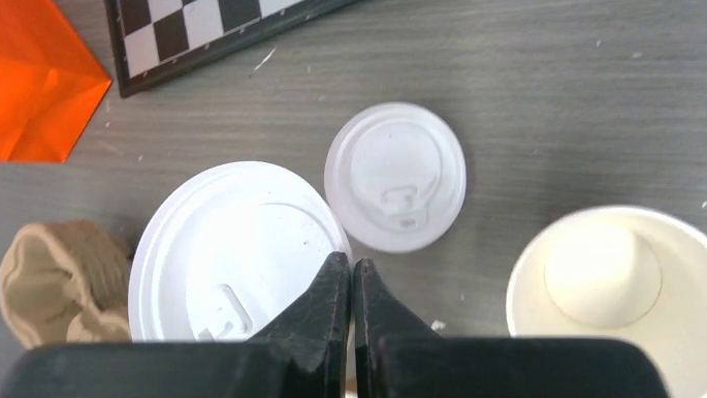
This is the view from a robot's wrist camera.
1. Tell me the width of the lid near 394,171 in the real world. Use cm.
9.1 cm.
2. Tell me how far into the scene the lid near 394,171 sits, measured from the camera. Use cm.
29.0 cm.
